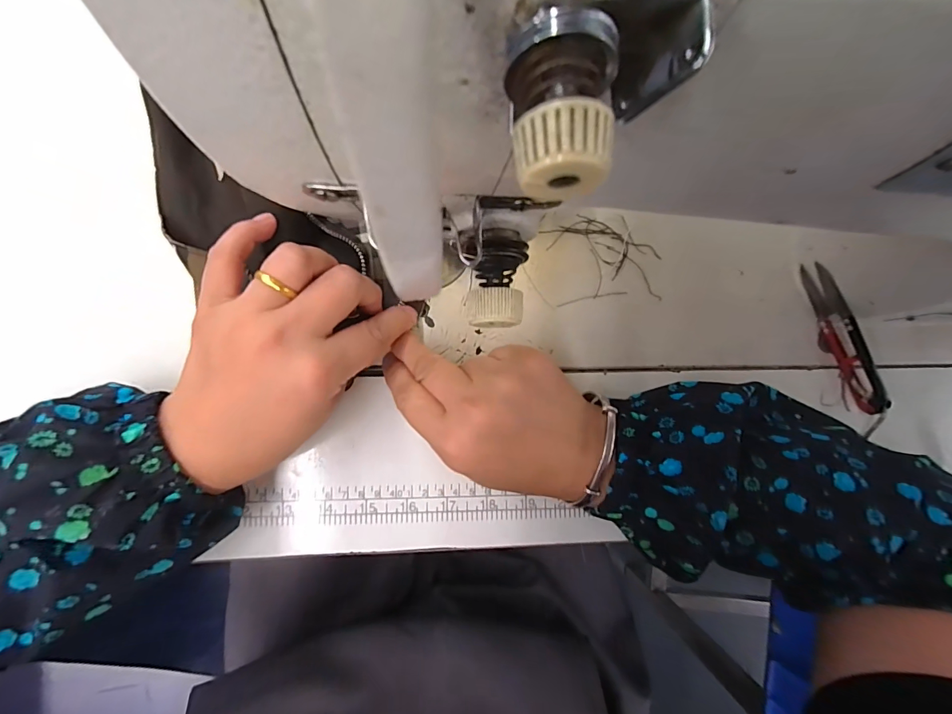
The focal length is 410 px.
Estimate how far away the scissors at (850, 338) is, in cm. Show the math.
Opposite edges: (814, 263), (878, 415)
Physical span across the view ≈ 10.9 cm
Span in pixels = √((878 − 814)² + (415 − 263)²) = 165 px
Depth = focal length × physical span / span in pixels = 410 × 10.9 / 165 = 27.1 cm
